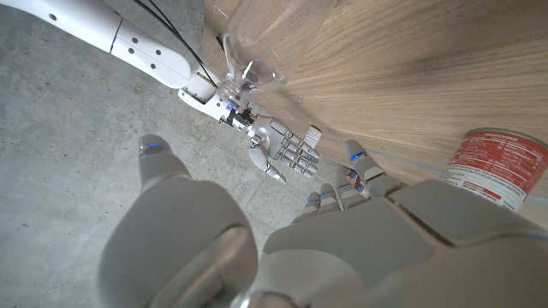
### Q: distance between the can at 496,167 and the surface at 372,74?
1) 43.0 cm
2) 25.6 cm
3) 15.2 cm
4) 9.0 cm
3

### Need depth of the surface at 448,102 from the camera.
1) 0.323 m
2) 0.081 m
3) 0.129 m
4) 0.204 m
4

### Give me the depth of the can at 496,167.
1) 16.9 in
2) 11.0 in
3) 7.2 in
3

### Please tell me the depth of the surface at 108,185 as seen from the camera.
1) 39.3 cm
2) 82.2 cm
2

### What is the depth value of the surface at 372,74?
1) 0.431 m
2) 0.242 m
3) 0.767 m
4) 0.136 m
2

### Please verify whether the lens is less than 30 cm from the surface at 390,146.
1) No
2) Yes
1

